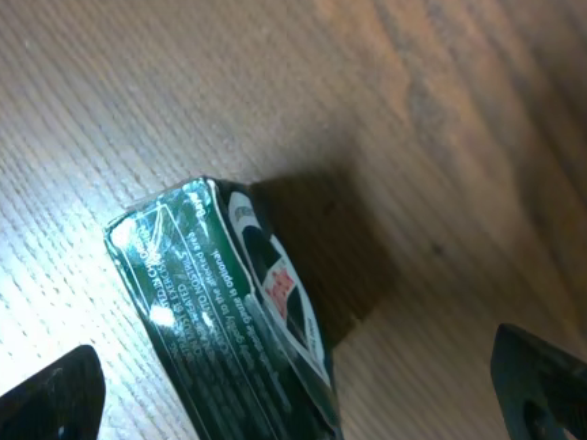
Gripper needs to face the small green box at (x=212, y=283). What's the shift across and up/down?
left by 1.3 centimetres, up by 2.5 centimetres
